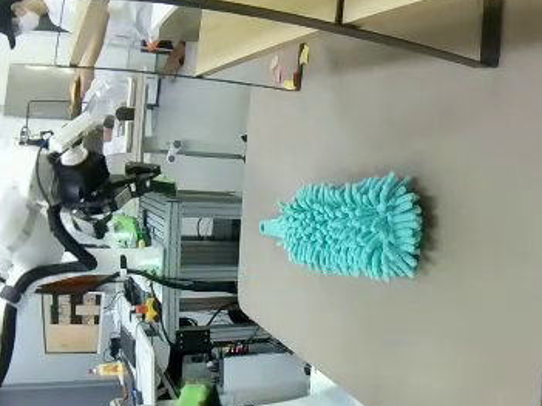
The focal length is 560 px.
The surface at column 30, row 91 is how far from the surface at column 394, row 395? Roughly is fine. They're about 5368 mm apart.
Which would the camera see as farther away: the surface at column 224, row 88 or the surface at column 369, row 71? Farther: the surface at column 224, row 88
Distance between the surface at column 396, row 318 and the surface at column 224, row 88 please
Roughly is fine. Close to 3590 mm.
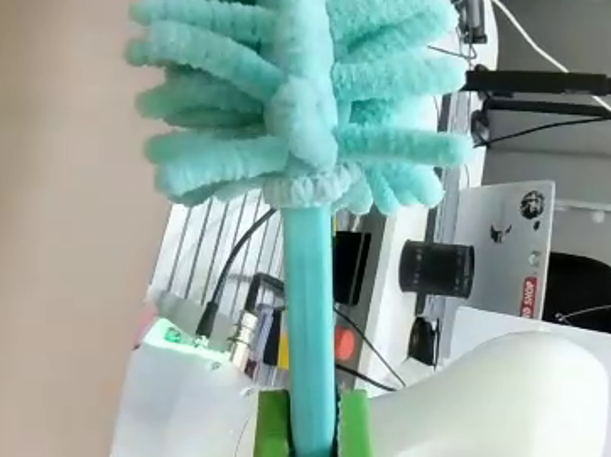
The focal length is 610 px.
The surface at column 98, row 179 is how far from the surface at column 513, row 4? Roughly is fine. They're about 3265 mm apart.
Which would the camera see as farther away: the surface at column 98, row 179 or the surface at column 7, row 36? Farther: the surface at column 98, row 179
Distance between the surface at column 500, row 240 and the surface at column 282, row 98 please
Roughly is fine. Close to 1074 mm.
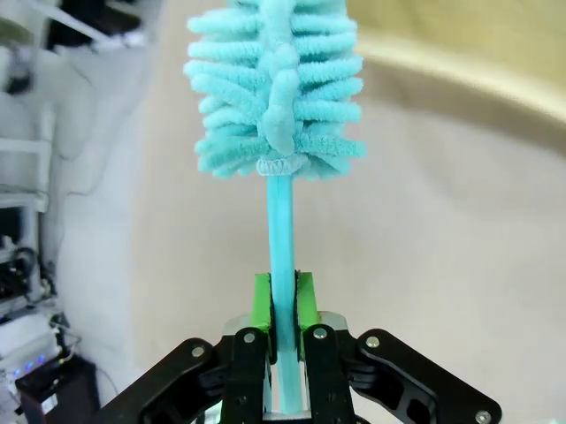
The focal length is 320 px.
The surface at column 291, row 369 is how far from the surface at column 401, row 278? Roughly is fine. They're about 258 mm apart.
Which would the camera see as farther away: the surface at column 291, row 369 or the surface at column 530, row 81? Farther: the surface at column 530, row 81
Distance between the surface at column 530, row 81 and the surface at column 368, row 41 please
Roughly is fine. Close to 121 mm.
